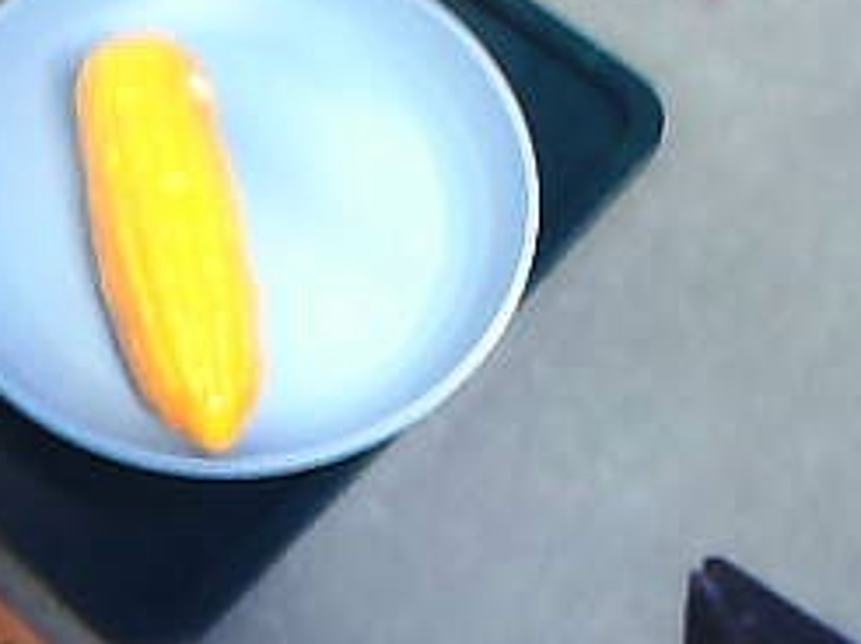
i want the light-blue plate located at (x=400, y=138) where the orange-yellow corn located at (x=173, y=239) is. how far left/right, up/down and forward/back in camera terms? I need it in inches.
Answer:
Left by 3 inches, then down by 1 inch, then back by 2 inches
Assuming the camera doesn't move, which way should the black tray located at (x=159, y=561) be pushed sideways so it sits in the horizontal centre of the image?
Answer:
Right
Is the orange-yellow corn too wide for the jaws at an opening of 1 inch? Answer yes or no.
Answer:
Yes
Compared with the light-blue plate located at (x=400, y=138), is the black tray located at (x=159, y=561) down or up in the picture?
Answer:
Down
